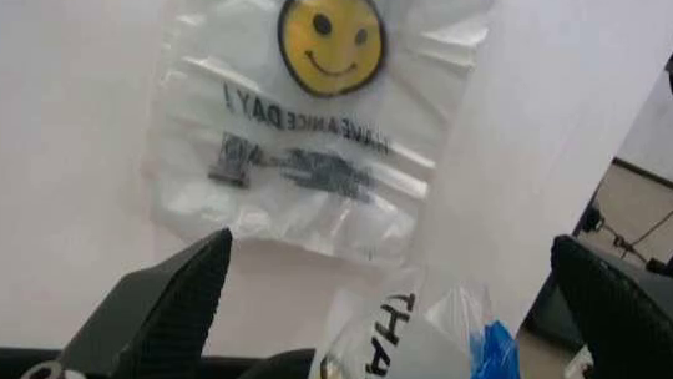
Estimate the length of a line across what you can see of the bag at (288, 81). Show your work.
Actual size ≈ 31.3 cm
Endpoints: (160, 64), (458, 105)
Size in the image = sqrt((458 - 160)^2 + (105 - 64)^2) = 301 px
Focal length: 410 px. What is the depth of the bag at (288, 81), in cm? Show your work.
Distance from the camera = focal length * actual size / size in the image = 410 * 31.3 / 301 = 42.6 cm
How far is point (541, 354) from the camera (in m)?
1.036
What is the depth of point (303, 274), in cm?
56.0
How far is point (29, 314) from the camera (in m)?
0.459
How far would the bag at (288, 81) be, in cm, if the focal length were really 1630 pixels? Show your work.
Distance from the camera = focal length * actual size / size in the image = 1630 * 31.3 / 301 = 169.5 cm
